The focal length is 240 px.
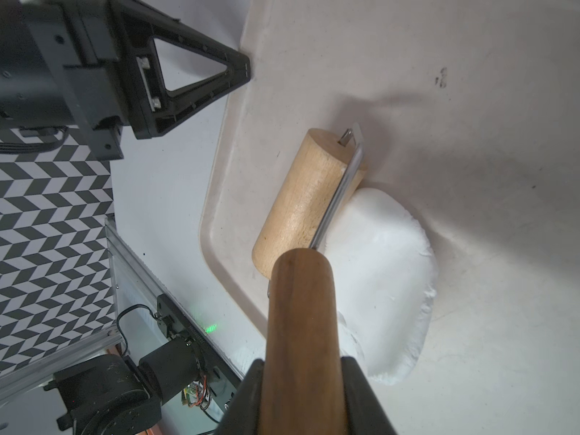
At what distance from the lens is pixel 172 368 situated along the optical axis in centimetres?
31.6

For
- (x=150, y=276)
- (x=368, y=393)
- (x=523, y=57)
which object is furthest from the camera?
(x=150, y=276)

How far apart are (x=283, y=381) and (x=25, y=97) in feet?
0.58

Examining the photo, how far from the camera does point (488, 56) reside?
4.56 inches

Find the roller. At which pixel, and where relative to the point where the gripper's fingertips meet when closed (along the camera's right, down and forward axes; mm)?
(304,199), offset (7, -63, 45)

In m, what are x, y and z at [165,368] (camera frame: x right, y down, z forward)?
(-0.166, 0.188, 0.311)

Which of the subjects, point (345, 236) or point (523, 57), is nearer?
point (523, 57)

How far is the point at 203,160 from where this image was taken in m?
0.25

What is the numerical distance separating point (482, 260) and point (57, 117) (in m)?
0.24

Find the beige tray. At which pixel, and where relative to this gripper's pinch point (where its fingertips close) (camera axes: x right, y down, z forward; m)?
[215, 211], offset (-0.080, -0.059, 0.161)

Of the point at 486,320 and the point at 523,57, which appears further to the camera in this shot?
the point at 486,320

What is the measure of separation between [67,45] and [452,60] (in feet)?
0.60

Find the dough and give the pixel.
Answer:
(386, 270)

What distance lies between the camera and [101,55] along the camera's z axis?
0.12m

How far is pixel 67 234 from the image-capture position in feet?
1.54

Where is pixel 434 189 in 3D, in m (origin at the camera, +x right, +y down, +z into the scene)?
(0.079, -0.014, 0.138)

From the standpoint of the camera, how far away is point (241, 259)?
244mm

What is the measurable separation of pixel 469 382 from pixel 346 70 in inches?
7.49

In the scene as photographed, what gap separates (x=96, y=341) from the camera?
2.132 feet

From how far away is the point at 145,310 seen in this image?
0.46 m
